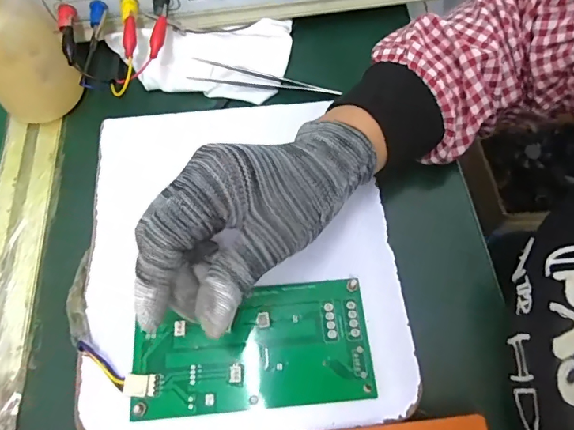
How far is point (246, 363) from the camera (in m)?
0.26
